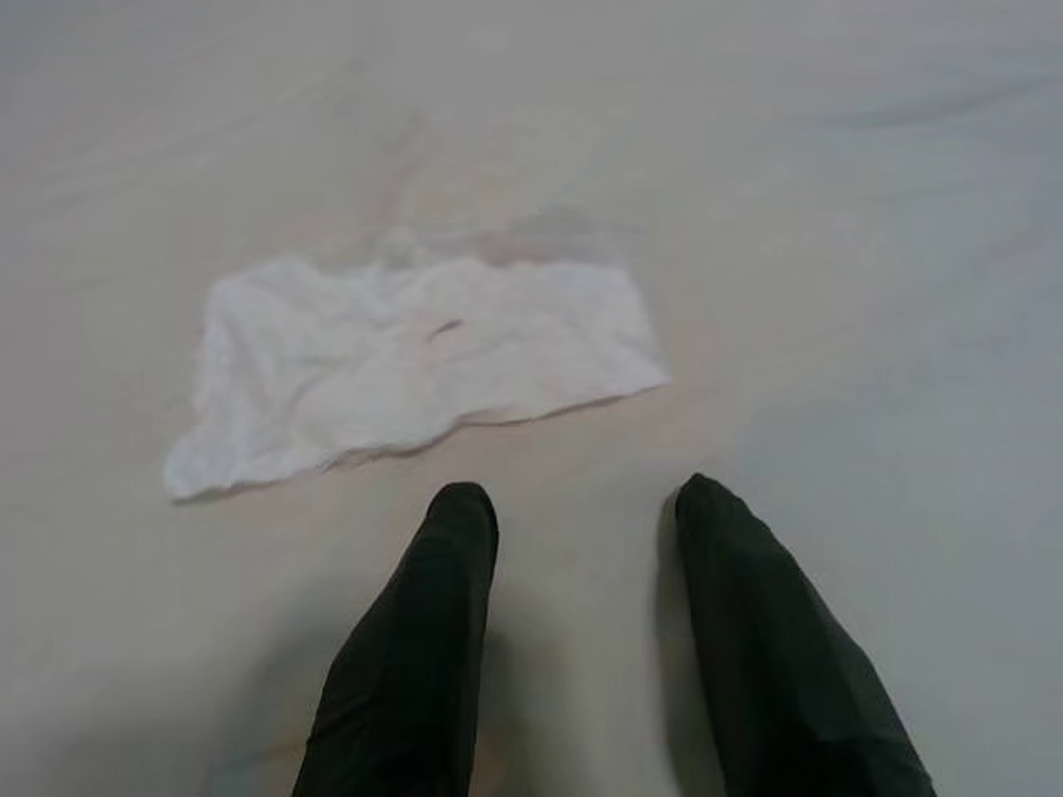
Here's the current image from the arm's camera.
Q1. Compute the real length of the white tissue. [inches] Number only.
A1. 3.2

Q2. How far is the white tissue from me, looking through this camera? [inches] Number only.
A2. 4.7

